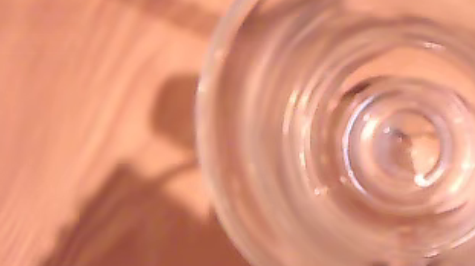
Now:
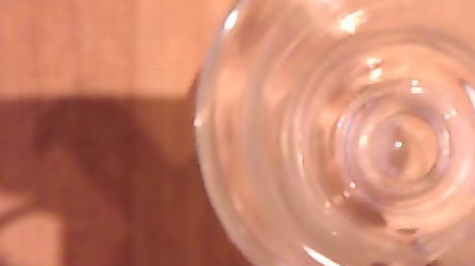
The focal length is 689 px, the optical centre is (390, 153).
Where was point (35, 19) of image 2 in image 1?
out of view
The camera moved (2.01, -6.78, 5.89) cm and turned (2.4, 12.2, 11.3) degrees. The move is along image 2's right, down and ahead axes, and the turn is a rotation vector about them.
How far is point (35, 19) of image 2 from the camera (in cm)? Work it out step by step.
Same point in image 1: out of view, so can't triangulate
Estimated depth ≈ 23.5 cm
